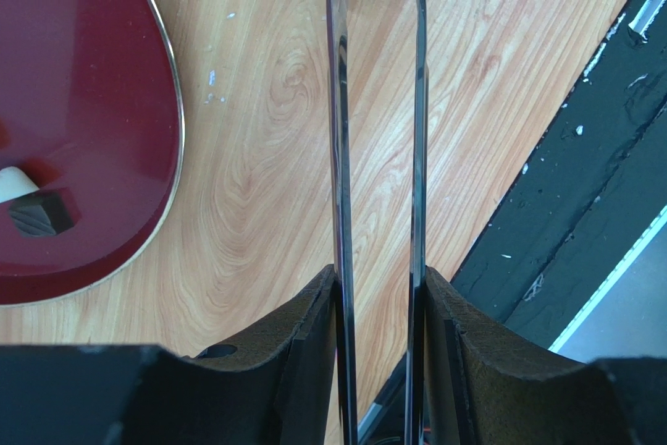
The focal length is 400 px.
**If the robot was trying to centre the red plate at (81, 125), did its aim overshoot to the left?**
no

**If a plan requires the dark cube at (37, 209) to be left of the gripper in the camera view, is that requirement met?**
yes

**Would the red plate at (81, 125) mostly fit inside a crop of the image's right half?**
no

